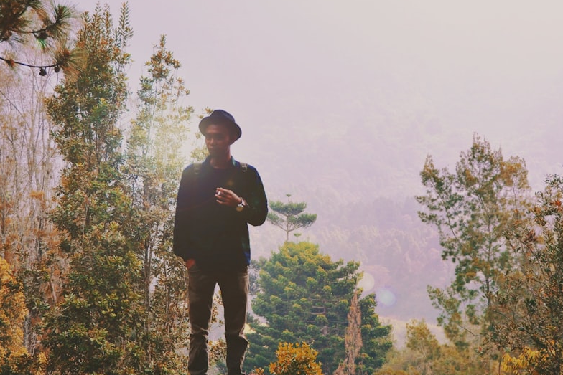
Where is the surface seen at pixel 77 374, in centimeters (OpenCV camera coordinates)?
(-327, 300, 698)

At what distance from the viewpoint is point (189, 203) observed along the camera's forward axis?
3.91 meters

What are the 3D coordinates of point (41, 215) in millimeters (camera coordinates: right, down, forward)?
(-9437, 1099, 17307)

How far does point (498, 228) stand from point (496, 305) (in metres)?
7.14

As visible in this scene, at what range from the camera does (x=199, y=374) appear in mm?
3805

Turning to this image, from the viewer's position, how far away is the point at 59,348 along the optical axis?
6.98 metres

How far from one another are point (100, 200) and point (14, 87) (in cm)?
1562

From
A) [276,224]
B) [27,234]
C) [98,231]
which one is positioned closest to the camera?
[98,231]

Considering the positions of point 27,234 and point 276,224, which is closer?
point 27,234

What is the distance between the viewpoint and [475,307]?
726 inches

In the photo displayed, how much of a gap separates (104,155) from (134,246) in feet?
7.23

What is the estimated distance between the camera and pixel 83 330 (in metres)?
6.91

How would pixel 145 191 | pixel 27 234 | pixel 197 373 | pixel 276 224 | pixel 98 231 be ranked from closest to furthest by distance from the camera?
pixel 197 373 < pixel 98 231 < pixel 145 191 < pixel 27 234 < pixel 276 224

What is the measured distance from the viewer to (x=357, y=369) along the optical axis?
26.0 m

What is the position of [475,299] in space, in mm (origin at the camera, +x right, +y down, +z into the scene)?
(8006, 4659, 18925)

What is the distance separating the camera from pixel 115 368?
7048mm

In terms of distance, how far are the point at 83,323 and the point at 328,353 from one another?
22531 millimetres

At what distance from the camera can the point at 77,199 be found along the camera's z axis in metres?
8.02

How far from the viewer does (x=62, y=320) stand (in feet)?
23.2

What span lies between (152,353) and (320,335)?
21582 mm

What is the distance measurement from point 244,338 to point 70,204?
540cm

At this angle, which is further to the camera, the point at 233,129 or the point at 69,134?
the point at 69,134

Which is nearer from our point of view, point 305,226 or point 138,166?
point 138,166
